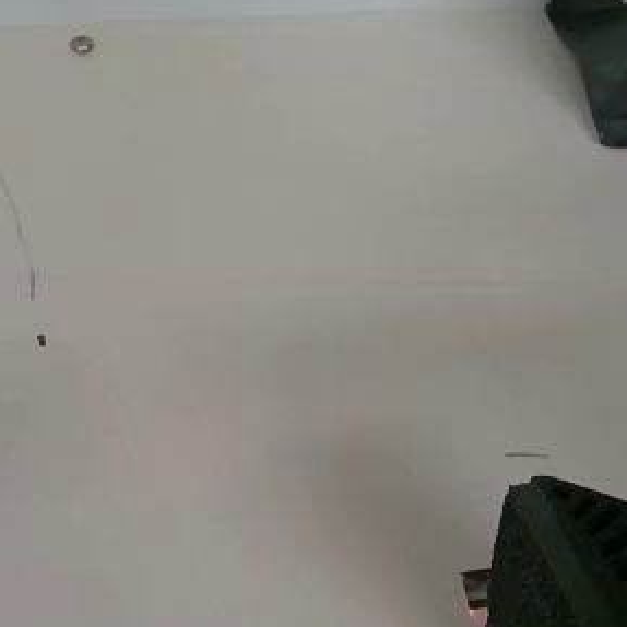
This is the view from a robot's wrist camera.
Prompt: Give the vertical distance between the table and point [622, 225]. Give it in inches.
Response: Its height is 0.0 inches.

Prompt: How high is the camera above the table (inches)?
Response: It's 15.5 inches up.

